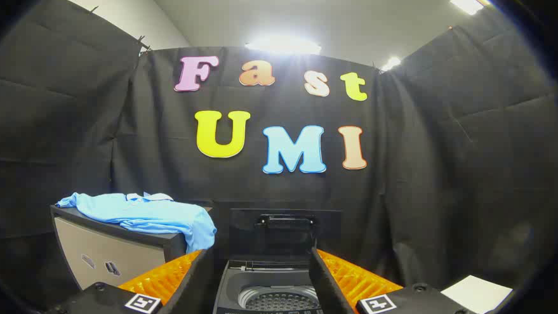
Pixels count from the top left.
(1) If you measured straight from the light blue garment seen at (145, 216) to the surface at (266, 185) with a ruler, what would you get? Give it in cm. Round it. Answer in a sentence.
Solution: A straight line from the light blue garment seen at (145, 216) to the surface at (266, 185) would be 81 cm long.
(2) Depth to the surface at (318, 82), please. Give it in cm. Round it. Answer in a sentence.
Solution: The distance from the camera to the surface at (318, 82) is 124 cm.
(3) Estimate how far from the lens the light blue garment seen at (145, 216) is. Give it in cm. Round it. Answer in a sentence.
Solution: The range from the camera to the light blue garment seen at (145, 216) is 32 cm.
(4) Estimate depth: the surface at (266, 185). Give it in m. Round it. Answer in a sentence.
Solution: The surface at (266, 185) sits 1.10 m from the camera.
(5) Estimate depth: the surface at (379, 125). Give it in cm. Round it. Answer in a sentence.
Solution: The surface at (379, 125) is at a depth of 119 cm.
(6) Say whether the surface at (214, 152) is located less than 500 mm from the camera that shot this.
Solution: no
